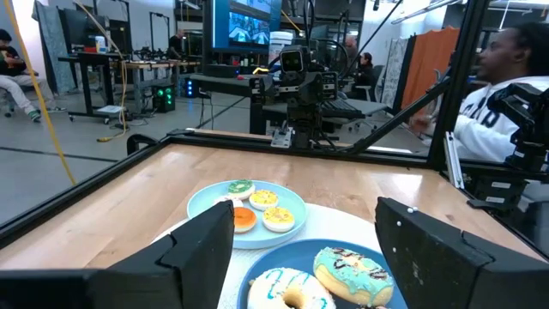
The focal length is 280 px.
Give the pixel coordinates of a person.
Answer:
[507,77]

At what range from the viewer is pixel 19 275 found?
0.035m

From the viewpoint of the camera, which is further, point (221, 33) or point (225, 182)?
point (221, 33)

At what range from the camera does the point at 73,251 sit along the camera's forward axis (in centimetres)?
34.6

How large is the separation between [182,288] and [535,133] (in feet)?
3.127

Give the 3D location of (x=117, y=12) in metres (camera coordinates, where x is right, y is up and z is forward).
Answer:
(-2.686, 2.452, 4.649)

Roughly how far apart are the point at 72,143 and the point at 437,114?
3511 millimetres

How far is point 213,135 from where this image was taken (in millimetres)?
828

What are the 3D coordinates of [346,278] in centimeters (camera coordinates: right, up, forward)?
(6.7, -11.7, 26.6)

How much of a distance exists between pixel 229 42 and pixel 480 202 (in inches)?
45.60

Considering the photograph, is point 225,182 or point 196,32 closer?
point 225,182

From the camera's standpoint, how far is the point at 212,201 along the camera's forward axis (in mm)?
476

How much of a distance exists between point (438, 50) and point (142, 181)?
15.005 ft

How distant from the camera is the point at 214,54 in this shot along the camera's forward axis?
1.264m

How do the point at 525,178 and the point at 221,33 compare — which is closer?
the point at 525,178

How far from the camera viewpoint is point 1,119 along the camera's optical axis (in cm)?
369.0

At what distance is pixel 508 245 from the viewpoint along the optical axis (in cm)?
43.0

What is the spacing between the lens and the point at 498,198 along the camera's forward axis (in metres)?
0.736
